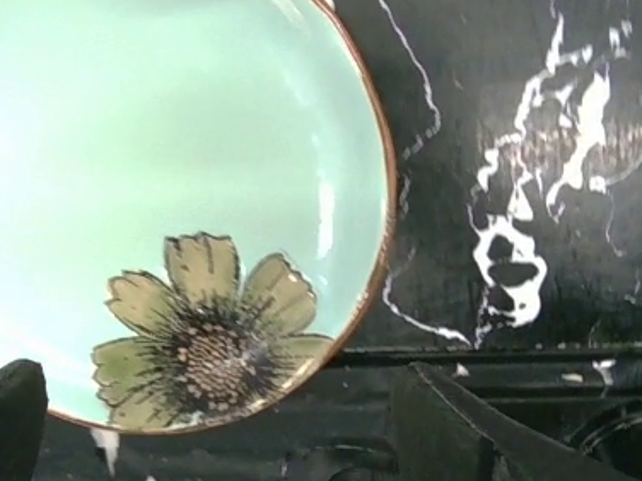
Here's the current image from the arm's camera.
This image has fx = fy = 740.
Find the distance between point (620, 19) and the camera.
(A) 145 millimetres
(B) 252 millimetres
(C) 84 millimetres
(D) 48 millimetres
Answer:
B
Find the distance between point (243, 398) and the camera.
(A) 525 millimetres
(B) 284 millimetres
Answer:
B
Find the distance between point (388, 7) and the camera.
(A) 113 millimetres
(B) 170 millimetres
(C) 256 millimetres
Answer:
C
Find the distance between point (521, 480) and the camera.
(A) 58 millimetres
(B) 186 millimetres
(C) 86 millimetres
(D) 126 millimetres
Answer:
C
Find the distance between point (284, 14) and the camera.
(A) 355 millimetres
(B) 161 millimetres
(C) 109 millimetres
(D) 239 millimetres
Answer:
D
Find the distance between point (137, 241) and the camera.
(A) 537 millimetres
(B) 148 millimetres
(C) 282 millimetres
Answer:
C
How far is point (521, 480) to point (284, 14)?
(A) 30 millimetres
(B) 55 millimetres
(C) 186 millimetres
(D) 101 millimetres
Answer:
C
Are the camera and point (608, 101) separated by more than 600 millimetres?
(A) Yes
(B) No
Answer:
B
